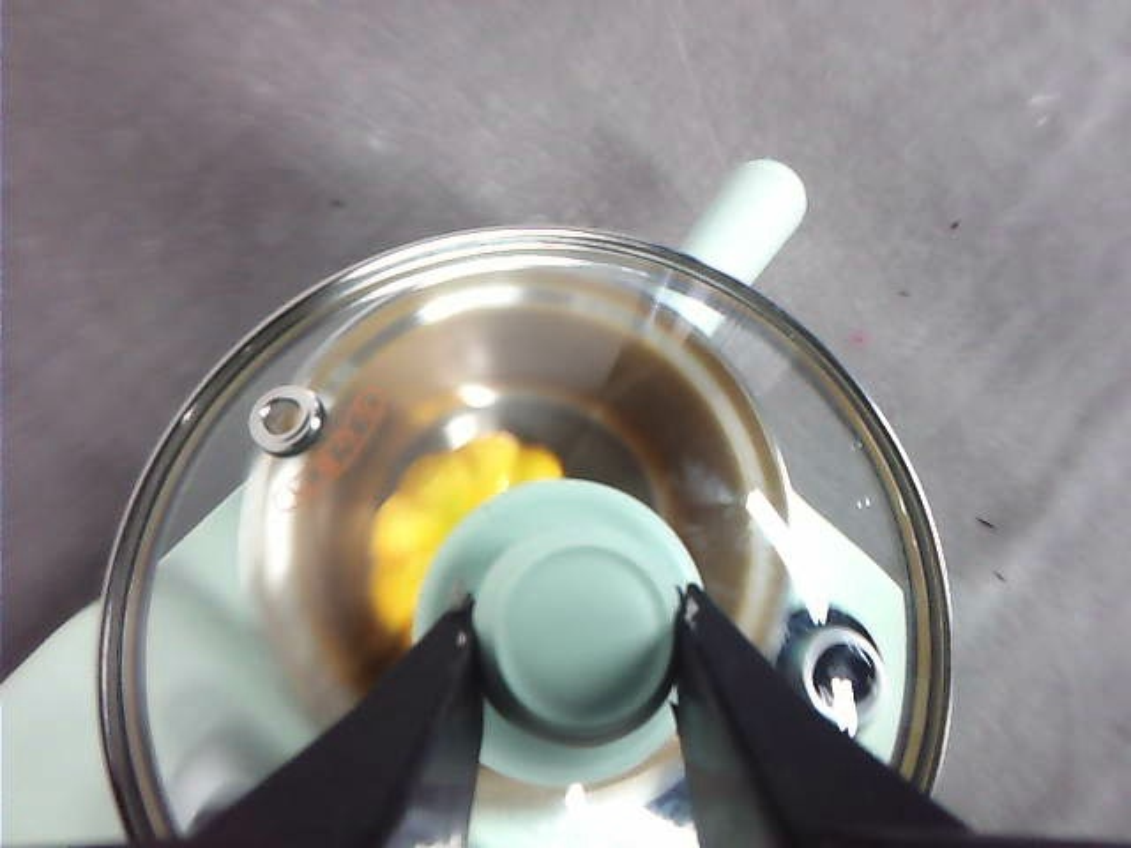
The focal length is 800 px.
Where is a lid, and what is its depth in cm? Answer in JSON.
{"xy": [488, 407], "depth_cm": 15.6}
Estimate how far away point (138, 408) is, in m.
0.361
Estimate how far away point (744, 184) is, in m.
0.294
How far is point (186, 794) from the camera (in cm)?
14.0
